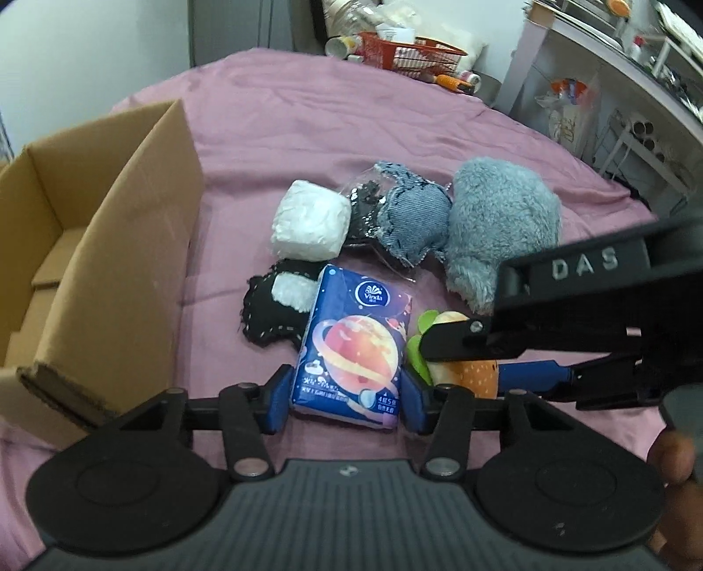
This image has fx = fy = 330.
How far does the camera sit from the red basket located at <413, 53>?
I'd say 46.7 centimeters.
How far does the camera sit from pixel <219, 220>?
I'd say 22.3 centimeters.
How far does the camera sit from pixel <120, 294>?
I'd say 9.8 centimeters.
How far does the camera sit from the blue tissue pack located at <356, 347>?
I'd say 13.4 centimeters.
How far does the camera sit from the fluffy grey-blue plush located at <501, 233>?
I'd say 15.8 centimeters.
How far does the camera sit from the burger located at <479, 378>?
I'd say 12.8 centimeters.
